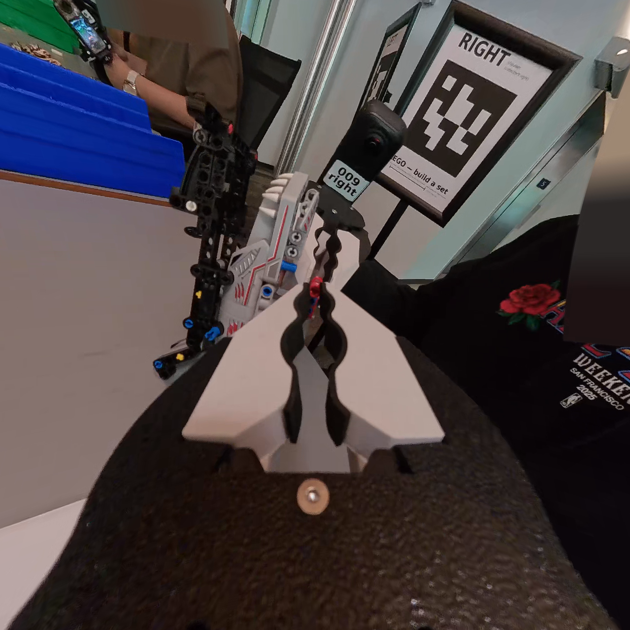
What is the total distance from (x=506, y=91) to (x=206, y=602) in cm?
73.6

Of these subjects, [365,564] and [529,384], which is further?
[529,384]

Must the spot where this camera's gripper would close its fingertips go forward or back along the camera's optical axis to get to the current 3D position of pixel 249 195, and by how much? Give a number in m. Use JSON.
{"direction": "forward", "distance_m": 2.844}

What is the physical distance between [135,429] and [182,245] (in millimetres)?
397

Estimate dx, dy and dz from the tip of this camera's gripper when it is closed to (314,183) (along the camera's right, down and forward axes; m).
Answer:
(0.000, -0.116, 0.109)

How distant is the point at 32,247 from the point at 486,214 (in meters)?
3.440

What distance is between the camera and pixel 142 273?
32.6cm

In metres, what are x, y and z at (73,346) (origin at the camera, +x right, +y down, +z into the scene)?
(-0.210, 0.027, 0.231)

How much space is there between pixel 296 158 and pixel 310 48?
115.6cm

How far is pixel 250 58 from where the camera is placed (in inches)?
41.31

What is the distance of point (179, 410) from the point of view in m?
0.070

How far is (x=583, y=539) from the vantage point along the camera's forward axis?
7.33 inches

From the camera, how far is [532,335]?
0.931 ft

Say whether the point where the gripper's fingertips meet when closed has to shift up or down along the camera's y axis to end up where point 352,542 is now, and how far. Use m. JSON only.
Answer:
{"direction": "down", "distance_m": 0.053}

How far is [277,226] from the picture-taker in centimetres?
13.5

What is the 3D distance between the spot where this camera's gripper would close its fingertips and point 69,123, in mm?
447

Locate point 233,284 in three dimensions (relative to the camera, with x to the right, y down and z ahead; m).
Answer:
(-0.048, -0.018, 0.156)

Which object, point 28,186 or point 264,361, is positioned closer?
point 264,361

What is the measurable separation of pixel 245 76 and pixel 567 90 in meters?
2.710

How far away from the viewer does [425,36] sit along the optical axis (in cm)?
238.9

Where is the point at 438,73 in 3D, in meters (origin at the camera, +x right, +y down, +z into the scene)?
(0.246, -0.480, 0.525)

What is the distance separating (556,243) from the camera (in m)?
0.313

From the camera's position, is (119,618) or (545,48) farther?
(545,48)

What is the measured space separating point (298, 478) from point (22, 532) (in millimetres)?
206

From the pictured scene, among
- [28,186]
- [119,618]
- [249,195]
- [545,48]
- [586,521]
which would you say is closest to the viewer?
[119,618]

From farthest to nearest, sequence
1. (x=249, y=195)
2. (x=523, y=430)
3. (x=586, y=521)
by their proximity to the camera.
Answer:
(x=249, y=195) → (x=523, y=430) → (x=586, y=521)

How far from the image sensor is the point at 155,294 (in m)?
0.313
